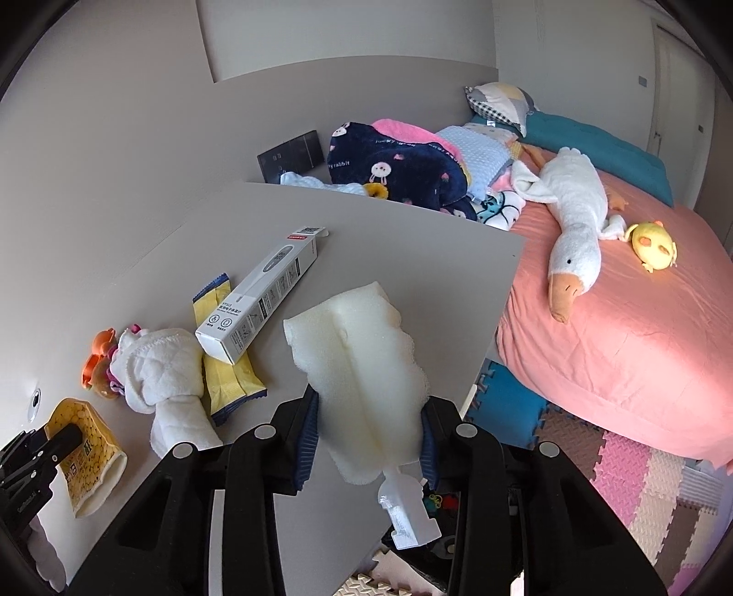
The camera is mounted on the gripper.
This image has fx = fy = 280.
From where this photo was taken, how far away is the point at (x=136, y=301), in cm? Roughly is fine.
Around 28 centimetres
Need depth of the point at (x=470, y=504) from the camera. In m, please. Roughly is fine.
Around 0.05 metres
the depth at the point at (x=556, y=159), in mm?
Around 746 millimetres
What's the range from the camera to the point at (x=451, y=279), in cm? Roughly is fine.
Around 23 centimetres
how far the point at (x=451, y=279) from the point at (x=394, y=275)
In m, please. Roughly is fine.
Around 0.05 metres
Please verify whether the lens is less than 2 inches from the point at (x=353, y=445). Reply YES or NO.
NO
